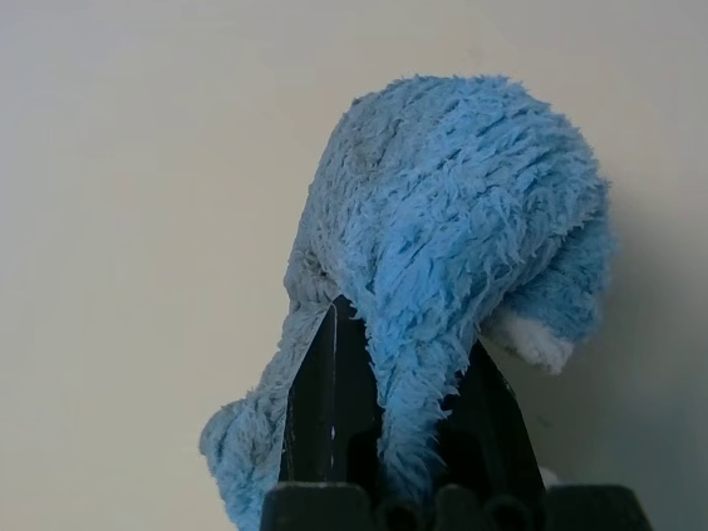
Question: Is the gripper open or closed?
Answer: The gripper looks closed around part of a soft, fuzzy item.

Question: For this photo, is the spot seen at (457, 246) or pixel (190, 348) closer to the camera? Answer in a sentence.
Answer: Measured from the camera, the closer of the spot seen at (457, 246) and pixel (190, 348) is the spot seen at (457, 246).

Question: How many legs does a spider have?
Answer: A spider has eight legs.

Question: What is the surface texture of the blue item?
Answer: It is fuzzy and shaggy, like plush fabric.

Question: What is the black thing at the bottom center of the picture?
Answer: The robot's gripper

